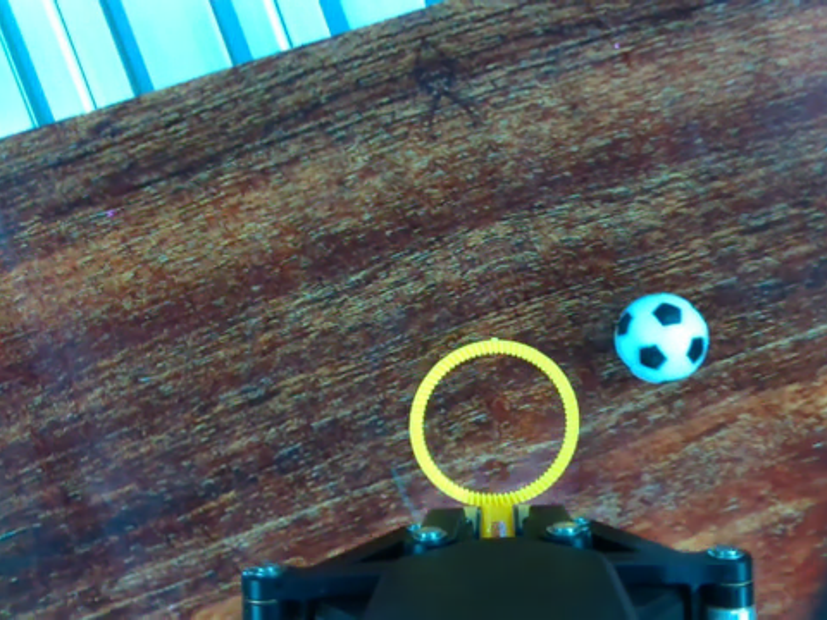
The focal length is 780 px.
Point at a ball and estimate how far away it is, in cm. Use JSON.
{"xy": [662, 334], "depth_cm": 30.0}
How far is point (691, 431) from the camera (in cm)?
33.0
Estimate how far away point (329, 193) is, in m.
0.31
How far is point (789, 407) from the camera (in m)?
0.33
